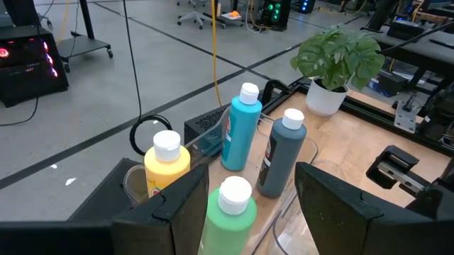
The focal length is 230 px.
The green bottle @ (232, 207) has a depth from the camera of twenty centimetres.
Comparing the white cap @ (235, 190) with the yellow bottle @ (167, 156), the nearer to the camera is the white cap.
